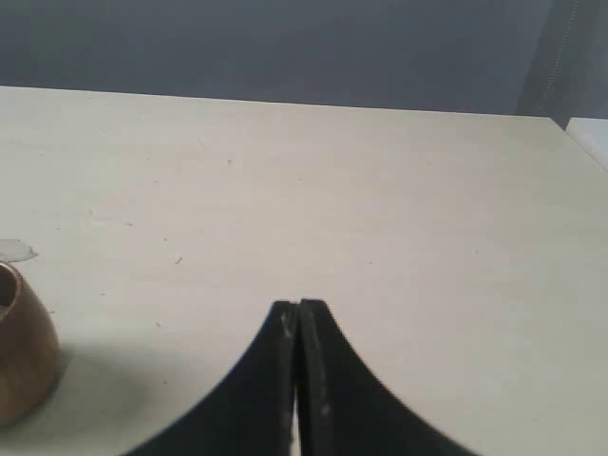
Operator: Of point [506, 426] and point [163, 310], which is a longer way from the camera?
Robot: point [163, 310]
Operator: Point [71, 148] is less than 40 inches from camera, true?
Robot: yep
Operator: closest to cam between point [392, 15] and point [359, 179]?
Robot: point [359, 179]
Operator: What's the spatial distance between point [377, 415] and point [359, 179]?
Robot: 17.5 inches
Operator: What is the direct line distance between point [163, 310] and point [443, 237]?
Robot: 9.9 inches
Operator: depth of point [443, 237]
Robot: 16.9 inches
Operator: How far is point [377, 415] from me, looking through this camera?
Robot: 2.7 inches
